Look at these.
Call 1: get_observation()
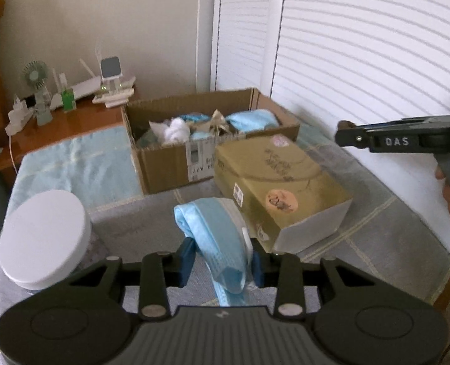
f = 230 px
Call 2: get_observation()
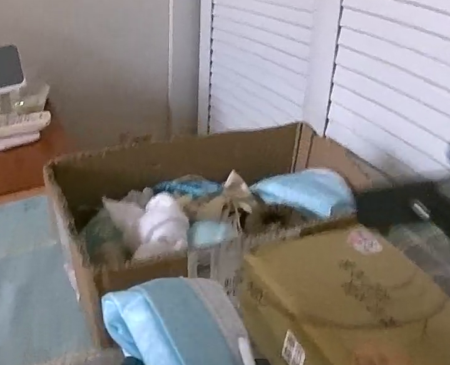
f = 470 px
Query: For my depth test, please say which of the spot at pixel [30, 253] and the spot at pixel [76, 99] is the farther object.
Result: The spot at pixel [76, 99].
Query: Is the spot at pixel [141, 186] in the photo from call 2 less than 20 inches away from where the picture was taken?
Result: Yep.
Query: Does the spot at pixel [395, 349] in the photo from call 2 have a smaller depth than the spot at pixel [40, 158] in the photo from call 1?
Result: Yep.
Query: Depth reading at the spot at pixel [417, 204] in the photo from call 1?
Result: 10.8 inches.
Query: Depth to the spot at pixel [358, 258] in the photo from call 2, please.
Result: 10.4 inches.
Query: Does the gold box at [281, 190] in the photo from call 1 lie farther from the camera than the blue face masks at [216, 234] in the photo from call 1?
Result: Yep.
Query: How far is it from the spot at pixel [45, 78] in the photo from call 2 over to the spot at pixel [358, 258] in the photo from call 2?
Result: 31.5 inches.
